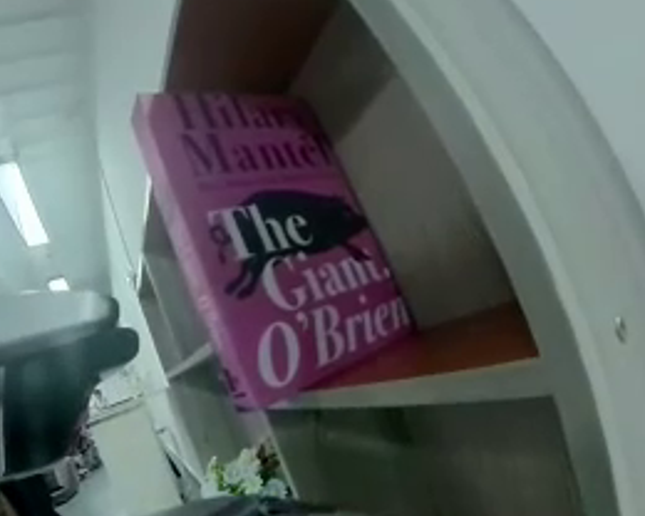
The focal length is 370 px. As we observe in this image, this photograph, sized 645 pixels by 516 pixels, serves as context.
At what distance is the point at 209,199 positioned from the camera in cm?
25.5

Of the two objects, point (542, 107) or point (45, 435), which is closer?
point (542, 107)

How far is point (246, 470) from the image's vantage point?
0.492m

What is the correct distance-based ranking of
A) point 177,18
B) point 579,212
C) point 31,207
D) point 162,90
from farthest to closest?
point 31,207 → point 162,90 → point 177,18 → point 579,212

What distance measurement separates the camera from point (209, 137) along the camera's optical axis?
27.7 centimetres

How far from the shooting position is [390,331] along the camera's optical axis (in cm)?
30.1

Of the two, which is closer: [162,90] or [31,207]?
[162,90]

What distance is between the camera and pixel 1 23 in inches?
52.59

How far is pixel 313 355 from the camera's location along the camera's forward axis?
0.819 feet

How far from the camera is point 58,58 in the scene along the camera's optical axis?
1.718 metres

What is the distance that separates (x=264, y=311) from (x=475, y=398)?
0.504 ft

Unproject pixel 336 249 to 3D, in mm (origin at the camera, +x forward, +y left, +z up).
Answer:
(304, -11, 7)

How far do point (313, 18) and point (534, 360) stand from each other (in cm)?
31.4

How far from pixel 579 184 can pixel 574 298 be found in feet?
0.182

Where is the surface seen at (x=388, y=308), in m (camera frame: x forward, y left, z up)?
(0.309, -0.055, -0.041)

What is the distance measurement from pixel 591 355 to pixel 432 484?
0.319 metres

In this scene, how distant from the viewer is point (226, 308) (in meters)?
0.229

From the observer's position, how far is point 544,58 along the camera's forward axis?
0.575ft

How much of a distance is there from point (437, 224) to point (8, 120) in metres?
2.722

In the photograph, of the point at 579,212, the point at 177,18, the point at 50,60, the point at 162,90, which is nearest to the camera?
the point at 579,212

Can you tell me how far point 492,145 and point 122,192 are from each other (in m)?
1.726

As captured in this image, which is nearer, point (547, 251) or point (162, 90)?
point (547, 251)

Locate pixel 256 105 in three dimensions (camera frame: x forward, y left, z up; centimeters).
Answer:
(32.5, 5.6, 13.8)
